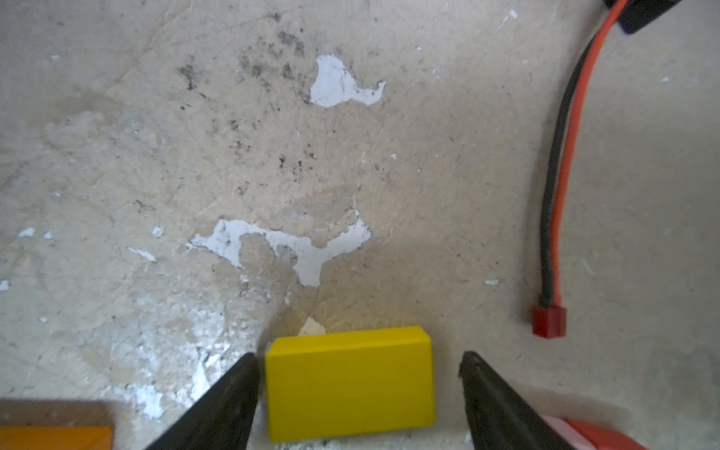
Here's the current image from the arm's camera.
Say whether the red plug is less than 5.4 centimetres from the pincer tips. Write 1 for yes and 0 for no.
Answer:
0
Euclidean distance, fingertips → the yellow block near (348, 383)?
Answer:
0.8 centimetres.
